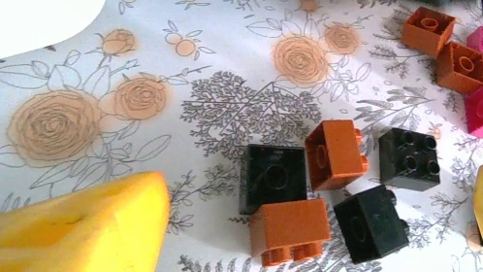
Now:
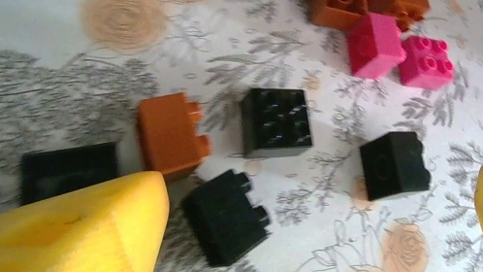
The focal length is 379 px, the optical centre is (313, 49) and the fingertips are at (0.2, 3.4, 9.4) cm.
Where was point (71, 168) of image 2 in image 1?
[276, 160]
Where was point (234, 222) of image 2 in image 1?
[385, 226]
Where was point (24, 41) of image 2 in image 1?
[238, 67]
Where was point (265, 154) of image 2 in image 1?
[398, 184]
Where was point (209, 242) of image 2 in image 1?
[360, 240]
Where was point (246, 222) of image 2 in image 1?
[394, 228]
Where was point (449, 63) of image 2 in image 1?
out of view
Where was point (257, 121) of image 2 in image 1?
[397, 154]
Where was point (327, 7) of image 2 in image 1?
[454, 72]
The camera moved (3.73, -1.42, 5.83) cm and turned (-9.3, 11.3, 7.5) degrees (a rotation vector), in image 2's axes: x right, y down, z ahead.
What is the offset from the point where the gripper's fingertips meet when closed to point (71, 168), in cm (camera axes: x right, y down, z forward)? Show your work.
In image 1: (276, 160)
Lens distortion: small
Without the rotation = (276, 160) rotated by (9.3, -11.3, -7.5) degrees = (212, 107)
Shift in x = 212 - 71 = 141 px
Pixels from centre = 212 - 313 = -101 px
Depth = (focal length * move right - pixels from centre * move ahead) / shift = (379 * 3.73 - (-101) * 5.83) / 141 = (1413.67 - (-588.83)) / 141 = 2002.5 / 141 = 14.2 cm
Right of the camera = (x - centre x) * depth / focal length = (71 - 313) * 14.2 / 379 = -9.1 cm
Down from the camera = (y - centre y) * depth / focal length = (168 - 49) * 14.2 / 379 = 4.5 cm
Offset = (right, down, depth) - fingertips = (-9.1, 4.5, 14.2) - (0.2, 3.4, 9.4) = (-9.3, 1.1, 4.8) cm
If I closed now, would that point be between the fingertips? no
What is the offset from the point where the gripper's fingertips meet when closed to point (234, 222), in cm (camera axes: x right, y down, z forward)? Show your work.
In image 1: (385, 226)
Lens distortion: small
Without the rotation = (385, 226) rotated by (9.3, -11.3, -7.5) degrees = (324, 148)
Shift in x = 324 - 234 = 90 px
Pixels from centre = 324 - 313 = 11 px
Depth = (focal length * move right - pixels from centre * move ahead) / shift = (379 * 3.73 - 11 * 5.83) / 90 = (1413.67 - 64.13) / 90 = 1349.54 / 90 = 15.0 cm
Right of the camera = (x - centre x) * depth / focal length = (234 - 313) * 15.0 / 379 = -3.1 cm
Down from the camera = (y - centre y) * depth / focal length = (222 - 49) * 15.0 / 379 = 6.8 cm
Offset = (right, down, depth) - fingertips = (-3.1, 6.8, 15.0) - (0.2, 3.4, 9.4) = (-3.3, 3.4, 5.6) cm
If I closed now, would that point be between the fingertips? no
